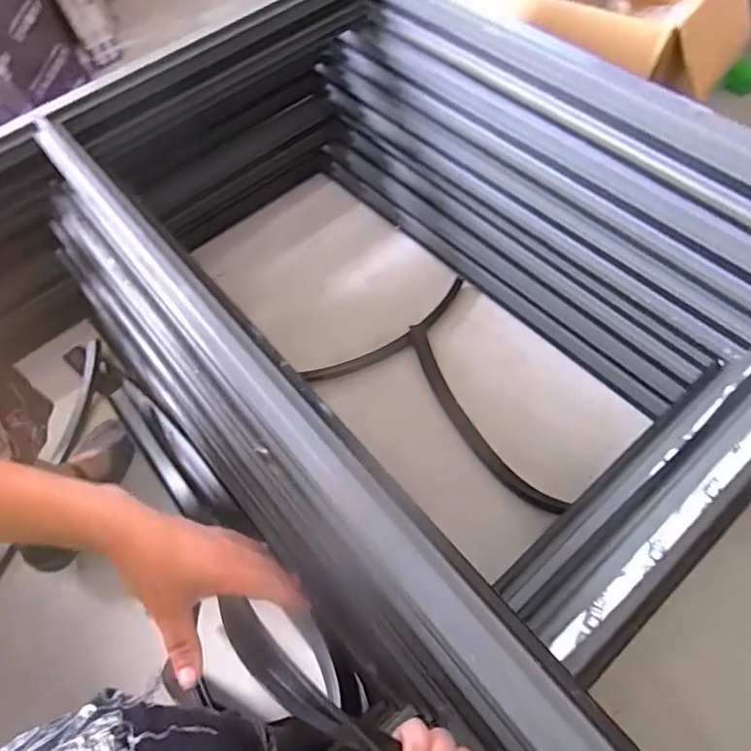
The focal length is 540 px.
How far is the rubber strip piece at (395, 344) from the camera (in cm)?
94.5
